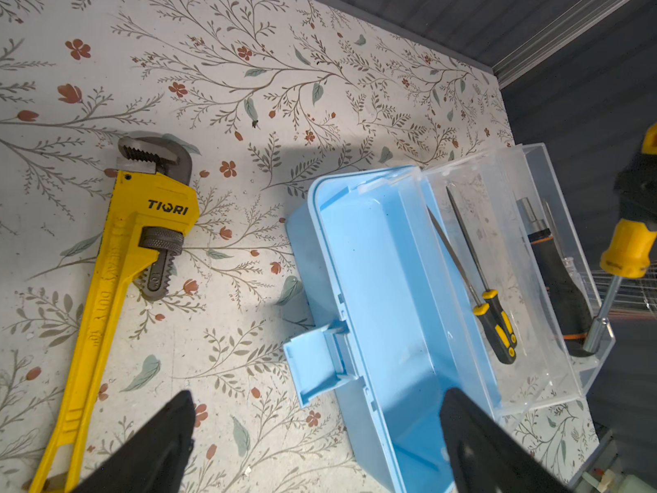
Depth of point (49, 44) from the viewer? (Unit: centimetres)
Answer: 21 cm
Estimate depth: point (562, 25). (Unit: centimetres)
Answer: 56 cm
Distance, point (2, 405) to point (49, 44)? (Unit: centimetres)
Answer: 25 cm
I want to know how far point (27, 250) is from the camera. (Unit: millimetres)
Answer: 181 mm
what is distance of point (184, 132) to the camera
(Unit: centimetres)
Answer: 25 cm
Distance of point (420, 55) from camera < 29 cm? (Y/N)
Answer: N
